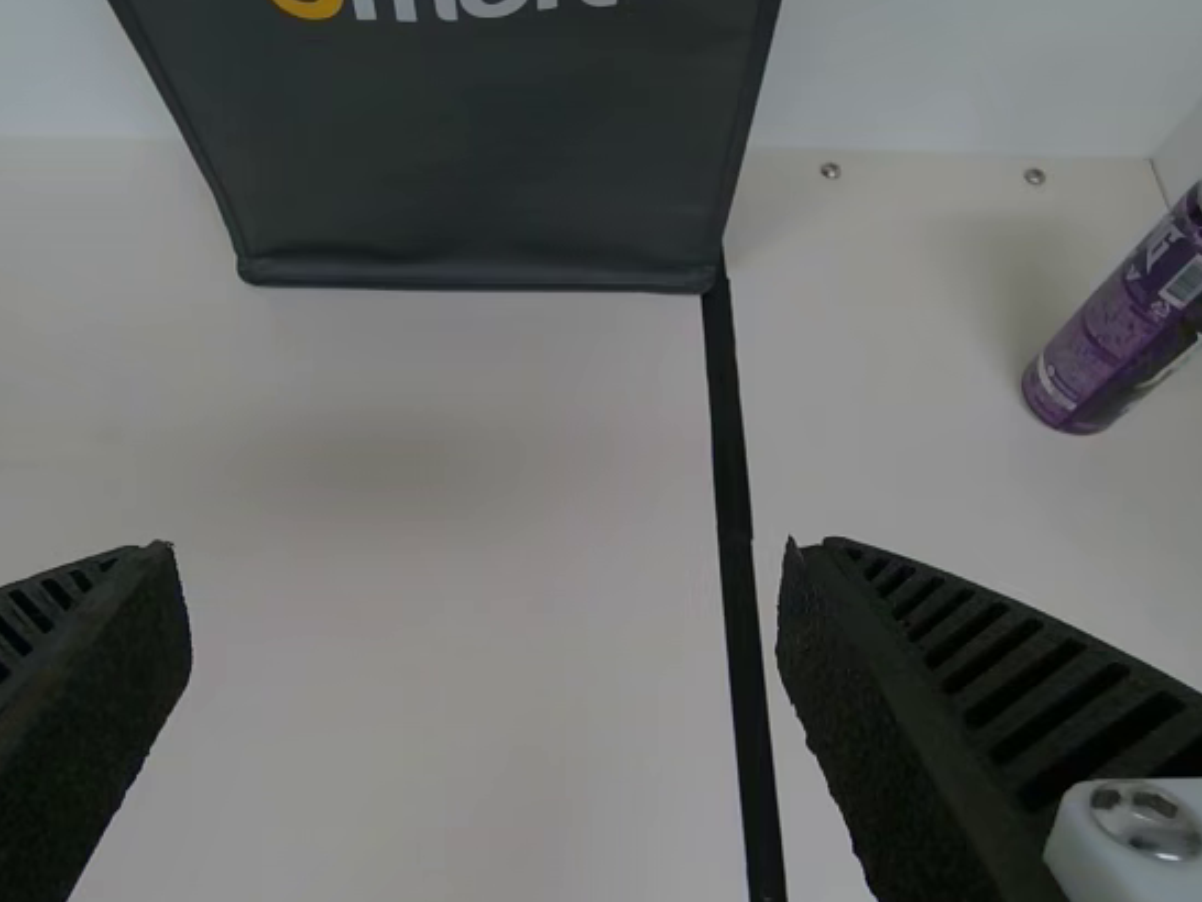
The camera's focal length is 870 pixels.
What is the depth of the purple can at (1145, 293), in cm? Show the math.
Physical size ≈ 5.4 cm
Edges: (1116, 266), (1201, 343)
Size in the image = √((1201 − 1116)² + (343 − 266)²) = 115 px
Depth = focal length × physical size ÷ size in the image = 870 × 5.4 ÷ 115 = 40.9 cm
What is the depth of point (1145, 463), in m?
0.497
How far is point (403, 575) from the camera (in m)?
0.462
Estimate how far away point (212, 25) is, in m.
0.389
